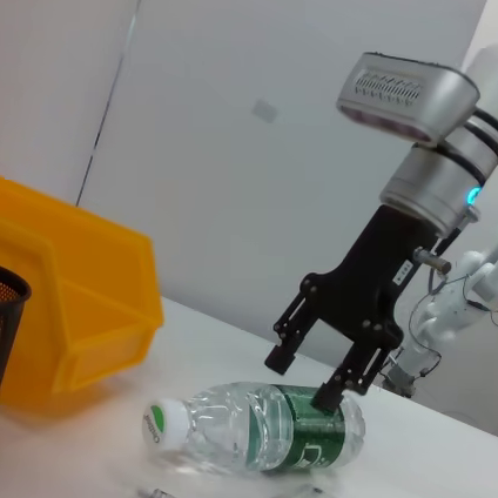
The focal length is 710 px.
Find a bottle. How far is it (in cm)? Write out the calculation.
Position in the image: (239, 426)
Edges: (253, 383), (253, 470)
Size in the image = 470 - 383 = 87 px
Real size: about 5.8 cm
Depth = focal length * real size / size in the image = 710 * 5.8 / 87 = 47.3 cm
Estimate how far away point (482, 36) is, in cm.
220.6
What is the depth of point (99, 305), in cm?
57.0
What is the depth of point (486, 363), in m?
2.312
